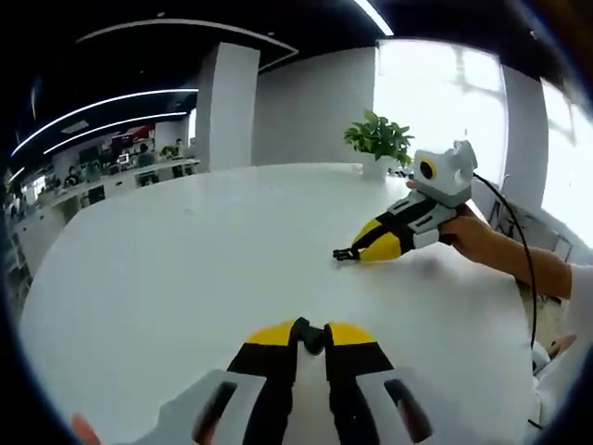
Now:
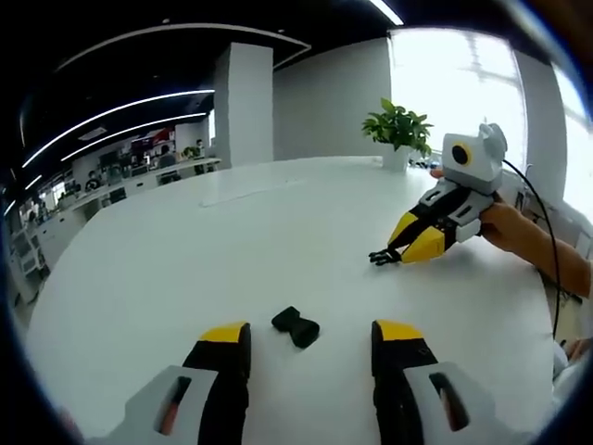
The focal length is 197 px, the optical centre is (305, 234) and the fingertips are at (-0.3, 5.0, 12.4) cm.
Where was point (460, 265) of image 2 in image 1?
[425, 269]
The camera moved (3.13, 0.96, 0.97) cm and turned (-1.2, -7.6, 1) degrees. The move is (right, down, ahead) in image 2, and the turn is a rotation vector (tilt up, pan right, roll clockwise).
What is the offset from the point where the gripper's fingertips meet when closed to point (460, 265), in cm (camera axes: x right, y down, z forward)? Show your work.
Match in image 1: (425, 269)
Lens distortion: too large to triangulate
Depth by eye: about 18.4 cm
Right of the camera: about 19.2 cm
Down from the camera: about 3.8 cm
Offset = (right, down, depth) - fingertips = (19.2, 3.8, 18.4) - (-0.3, 5.0, 12.4) = (19.5, -1.2, 6.0) cm
If I closed now, would that point be between the fingertips? no
